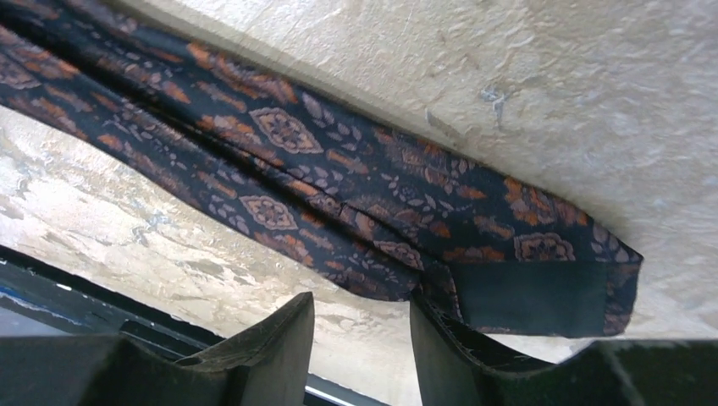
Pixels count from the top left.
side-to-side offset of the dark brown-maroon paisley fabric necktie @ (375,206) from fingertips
Right by 0.5 centimetres.
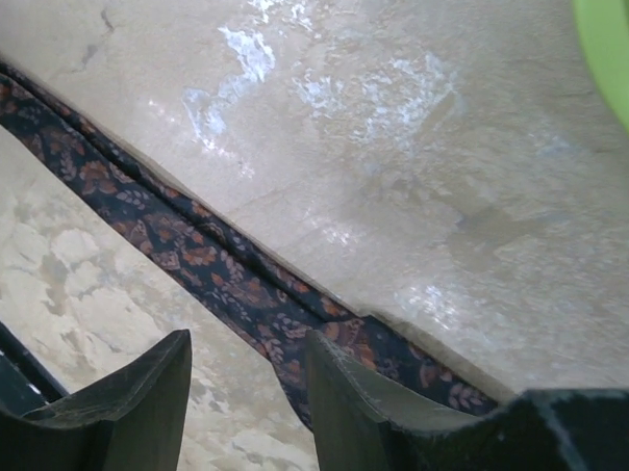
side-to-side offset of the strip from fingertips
Right by 0.9 centimetres.
